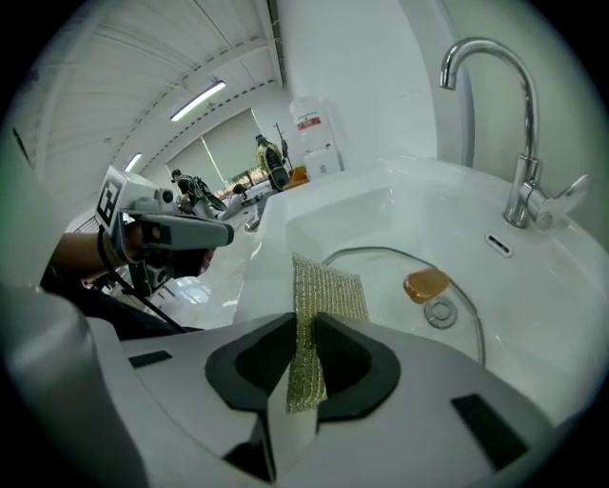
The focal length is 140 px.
Q: 0.6 metres: is the lid located at (381, 254) farther than that from the camera? Write 1 for yes and 0 for no.
A: 0
Q: 3 metres: is the point at (230, 305) farther than that from the camera? Write 1 for yes and 0 for no.
A: 0
Q: 0.32 metres: is the point at (262, 285) farther than that from the camera? Write 1 for yes and 0 for no.
A: 0
Q: 0.48 metres: is the point at (430, 266) farther than that from the camera? Write 1 for yes and 0 for no.
A: 0
Q: 2 metres: is the point at (208, 127) farther than that from the camera? Write 1 for yes and 0 for no.
A: 1
